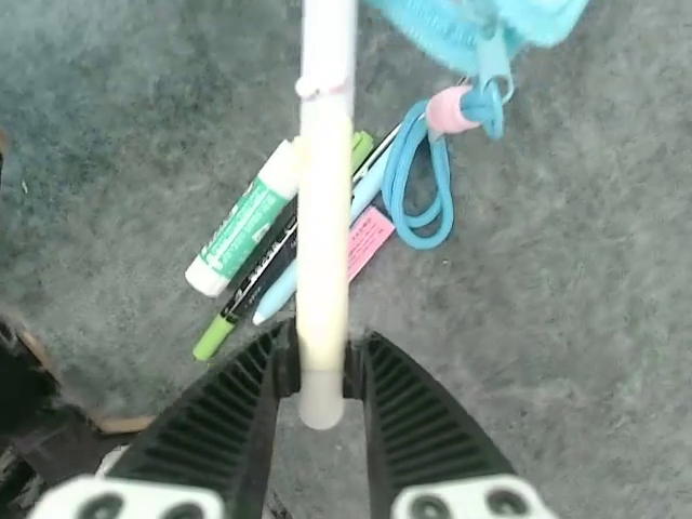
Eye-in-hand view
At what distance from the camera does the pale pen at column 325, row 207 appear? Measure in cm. I'd estimate 12.5 centimeters.
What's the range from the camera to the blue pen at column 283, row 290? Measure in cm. The blue pen at column 283, row 290 sits about 25.3 centimeters away.
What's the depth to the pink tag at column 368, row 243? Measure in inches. Depth: 9.9 inches.
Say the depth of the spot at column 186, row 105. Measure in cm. Approximately 23.6 centimeters.
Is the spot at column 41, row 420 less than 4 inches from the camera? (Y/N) N
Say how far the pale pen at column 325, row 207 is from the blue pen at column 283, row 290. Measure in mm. About 134 millimeters.
